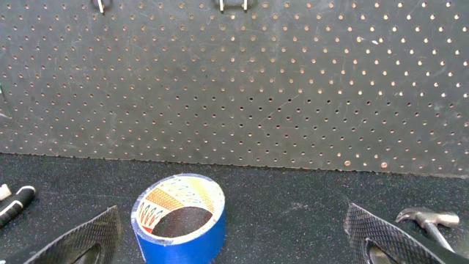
**How distant is the pegboard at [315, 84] from the gripper fingertips? Give it in m.**
About 0.252 m.

**Is 0.33 m more than the distance from the fingertips to the tape roll? Yes or no?**
Yes.

**what correction lines the end effector up with the hammer? horizontal and vertical
Give it in m.**
0.208 m to the right, 0.128 m down.

**how far ahead along the gripper direction is the hammer
Give it in m.**
About 0.113 m.

